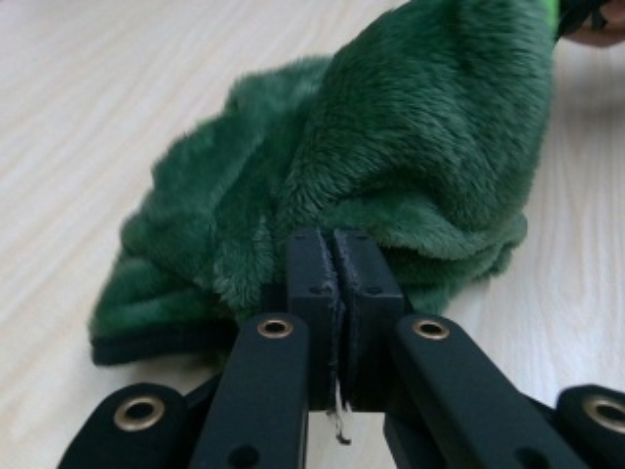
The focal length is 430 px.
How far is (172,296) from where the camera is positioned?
13.4 cm

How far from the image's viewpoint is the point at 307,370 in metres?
0.06

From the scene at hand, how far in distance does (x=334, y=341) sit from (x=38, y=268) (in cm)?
17.2

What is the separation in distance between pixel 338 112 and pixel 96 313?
0.10 m

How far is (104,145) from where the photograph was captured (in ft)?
0.82

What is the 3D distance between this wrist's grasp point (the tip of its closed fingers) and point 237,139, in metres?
0.05

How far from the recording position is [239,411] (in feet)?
0.18

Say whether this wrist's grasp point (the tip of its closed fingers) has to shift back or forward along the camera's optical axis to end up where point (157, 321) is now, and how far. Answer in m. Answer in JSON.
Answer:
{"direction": "forward", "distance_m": 0.020}

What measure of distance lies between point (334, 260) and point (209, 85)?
242mm

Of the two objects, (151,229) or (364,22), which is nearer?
(151,229)

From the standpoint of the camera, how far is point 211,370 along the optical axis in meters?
0.16

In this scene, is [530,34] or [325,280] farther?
[530,34]

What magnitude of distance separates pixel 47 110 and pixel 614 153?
0.35 m

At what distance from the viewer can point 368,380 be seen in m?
0.08

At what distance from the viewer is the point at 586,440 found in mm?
54

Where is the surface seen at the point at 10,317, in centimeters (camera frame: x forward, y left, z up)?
(17.3, 12.9, -3.6)

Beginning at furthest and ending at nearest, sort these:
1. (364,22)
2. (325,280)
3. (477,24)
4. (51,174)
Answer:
(364,22), (51,174), (477,24), (325,280)

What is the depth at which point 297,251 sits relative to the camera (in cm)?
9.4

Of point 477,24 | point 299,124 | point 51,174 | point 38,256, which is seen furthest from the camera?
point 51,174

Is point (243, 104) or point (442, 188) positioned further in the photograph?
point (243, 104)

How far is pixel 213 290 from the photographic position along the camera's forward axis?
0.419ft

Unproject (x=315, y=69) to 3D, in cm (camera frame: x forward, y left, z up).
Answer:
(14.8, -0.1, 5.8)

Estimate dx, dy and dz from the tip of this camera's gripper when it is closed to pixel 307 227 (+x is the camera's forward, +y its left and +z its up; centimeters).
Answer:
(-0.5, 0.5, 0.9)

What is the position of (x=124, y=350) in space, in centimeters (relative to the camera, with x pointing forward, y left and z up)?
(12.9, 5.9, -3.7)

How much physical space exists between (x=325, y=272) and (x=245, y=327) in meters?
0.02

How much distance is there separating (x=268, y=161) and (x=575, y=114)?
228mm

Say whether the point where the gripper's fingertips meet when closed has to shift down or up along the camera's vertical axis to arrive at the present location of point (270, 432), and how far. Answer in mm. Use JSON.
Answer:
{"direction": "down", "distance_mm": 16}
